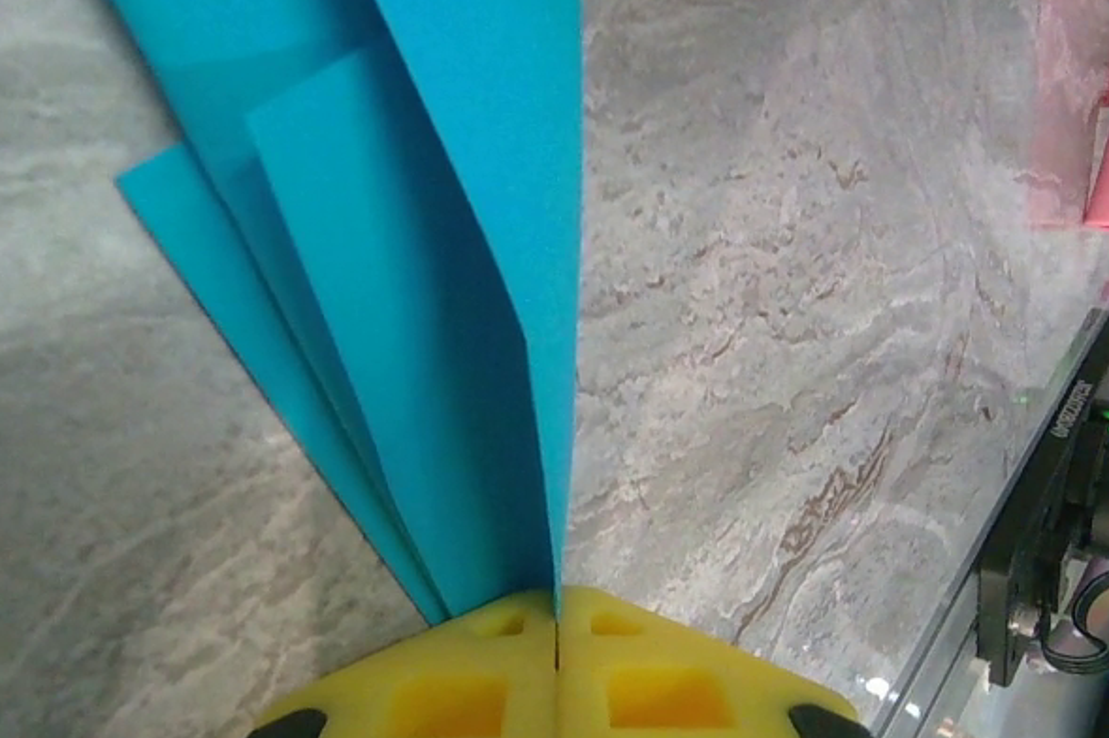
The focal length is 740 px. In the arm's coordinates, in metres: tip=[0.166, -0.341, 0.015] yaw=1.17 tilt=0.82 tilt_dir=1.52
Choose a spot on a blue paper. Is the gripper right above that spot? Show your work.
Blue paper: pixel (168, 191)
Where the gripper would land: (534, 622)
Offset right in the image ≈ -0.039 m
Offset up in the image ≈ 0.054 m
Image right, in the arm's axes = (cos(yaw), sin(yaw)) = (cos(1.17), sin(1.17)) = (0.390, 0.921)
Image up, in the arm's axes = (-sin(yaw), cos(yaw)) = (-0.921, 0.390)
Move = offset right * image right + offset up * image up = -0.039 * (0.390, 0.921) + 0.054 * (-0.921, 0.390) = (-0.065, -0.015) m
Goal = tip + move = (0.166, -0.341) + (-0.065, -0.015) = (0.101, -0.356) m
Distance to move = sqrt((-0.065)^2 + (-0.015)^2) = 0.067 m
Lined up (within 0.02 m)? 0.067 >= 0.02, so no
